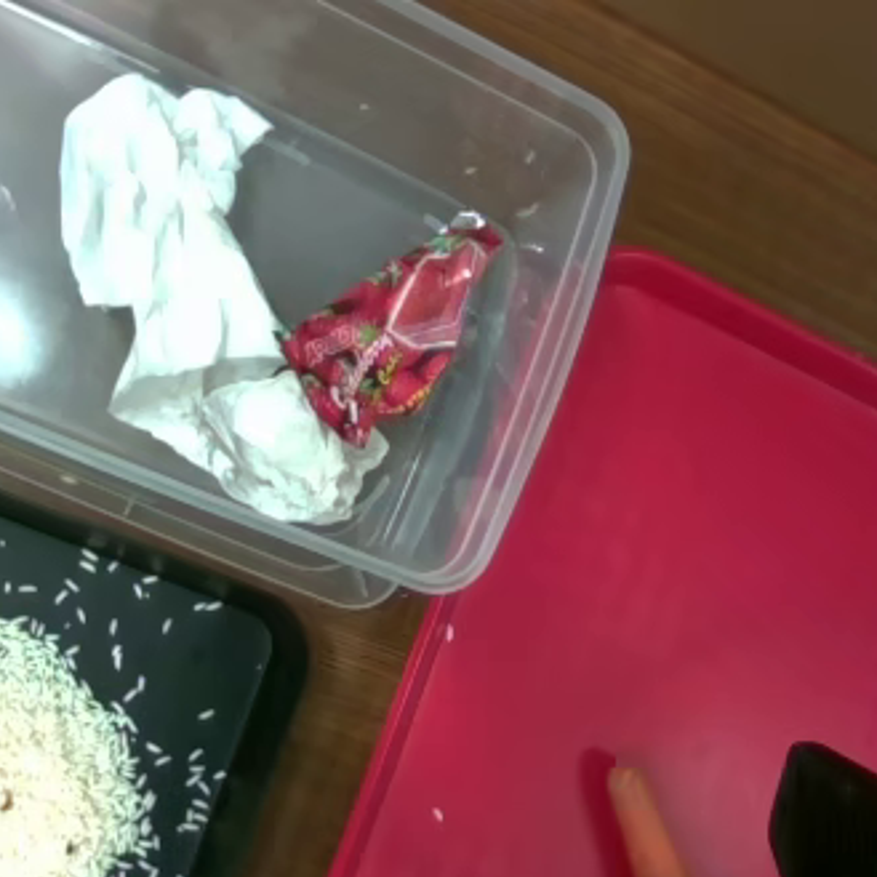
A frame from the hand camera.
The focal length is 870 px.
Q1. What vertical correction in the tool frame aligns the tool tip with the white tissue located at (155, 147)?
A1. Up 4.1 cm.

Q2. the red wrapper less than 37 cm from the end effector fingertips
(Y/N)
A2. Y.

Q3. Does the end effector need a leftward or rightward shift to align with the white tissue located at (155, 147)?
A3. Left.

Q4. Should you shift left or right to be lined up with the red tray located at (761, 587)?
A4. Right.

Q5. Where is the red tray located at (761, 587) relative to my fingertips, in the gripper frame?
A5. Right 19.2 cm; down 15.6 cm; forward 28.0 cm.

